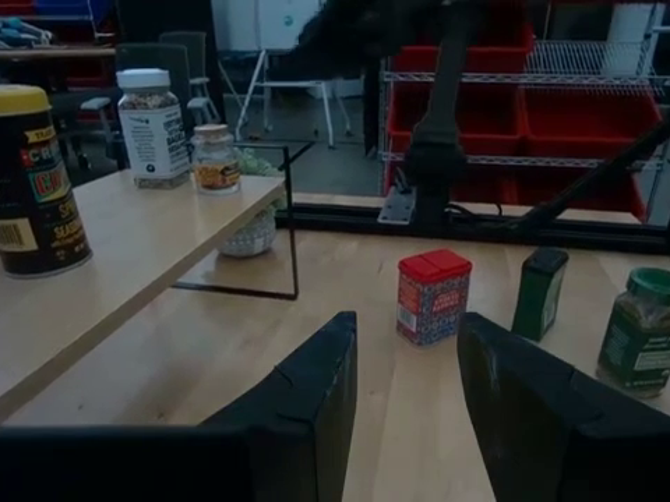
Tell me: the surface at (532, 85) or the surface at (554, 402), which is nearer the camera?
I'd say the surface at (554, 402).

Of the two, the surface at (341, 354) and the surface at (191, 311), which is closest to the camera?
It looks like the surface at (341, 354) is nearer.

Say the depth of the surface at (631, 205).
Maybe 71.3 in.

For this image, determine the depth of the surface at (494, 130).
Depth: 77.4 in.

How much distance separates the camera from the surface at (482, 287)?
It's about 21.7 in away.

